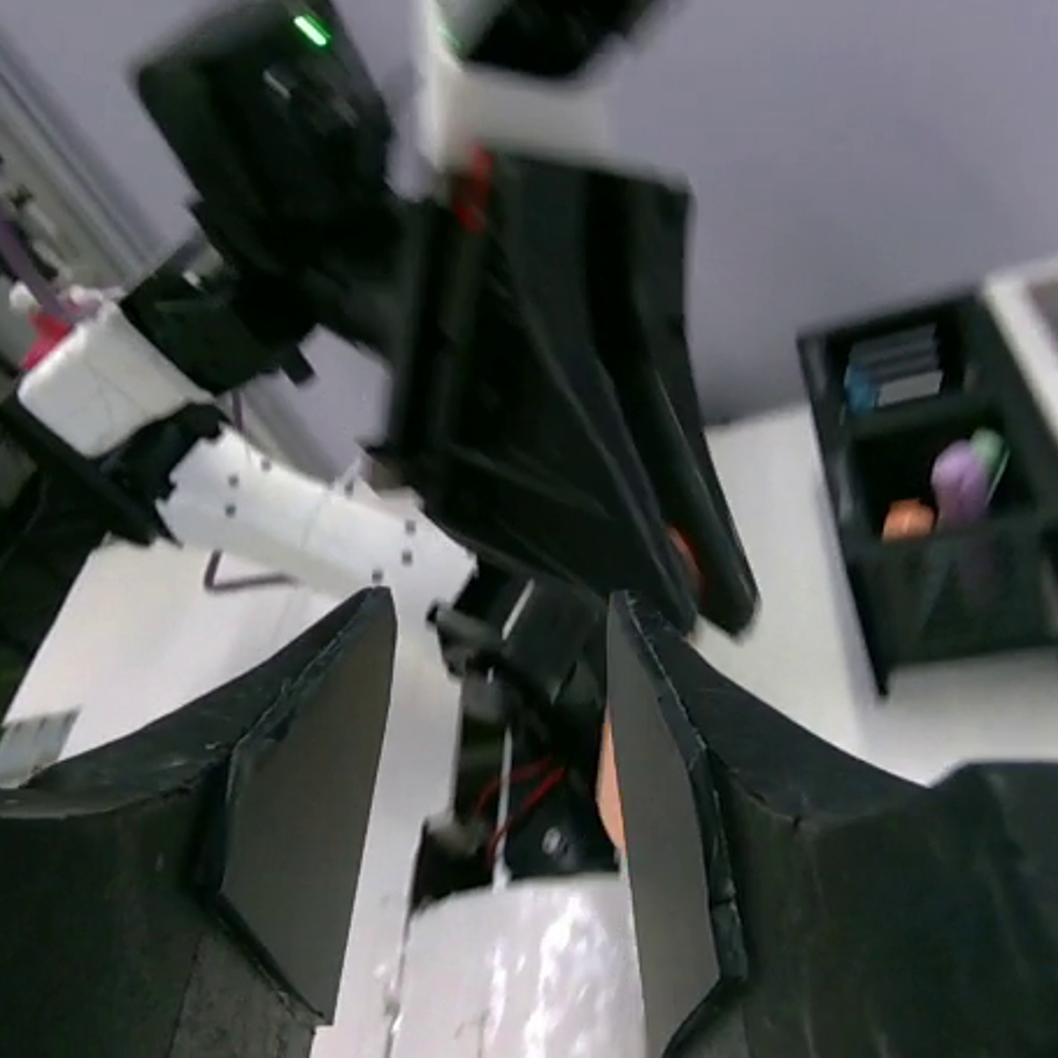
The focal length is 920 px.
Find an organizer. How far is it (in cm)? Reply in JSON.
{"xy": [1001, 582], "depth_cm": 45.6}
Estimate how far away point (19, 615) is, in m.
2.503
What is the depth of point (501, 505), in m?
0.245
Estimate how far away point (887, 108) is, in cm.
59.4
